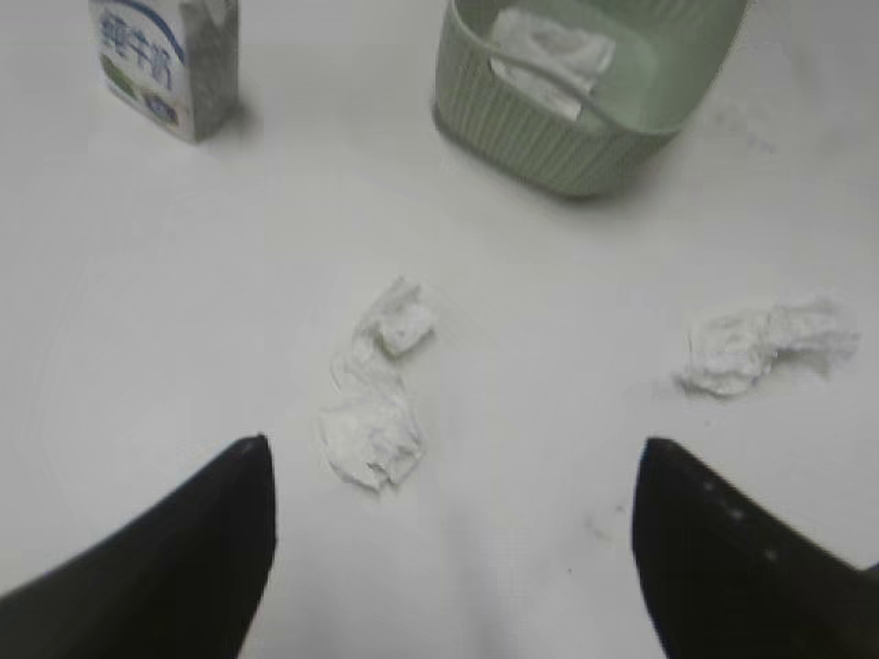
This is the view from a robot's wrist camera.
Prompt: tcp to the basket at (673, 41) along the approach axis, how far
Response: 40.8 cm

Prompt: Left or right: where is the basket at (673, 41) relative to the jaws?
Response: Right

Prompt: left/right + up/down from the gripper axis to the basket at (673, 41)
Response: Right by 15.5 cm / up by 8.1 cm

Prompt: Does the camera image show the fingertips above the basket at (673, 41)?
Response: No

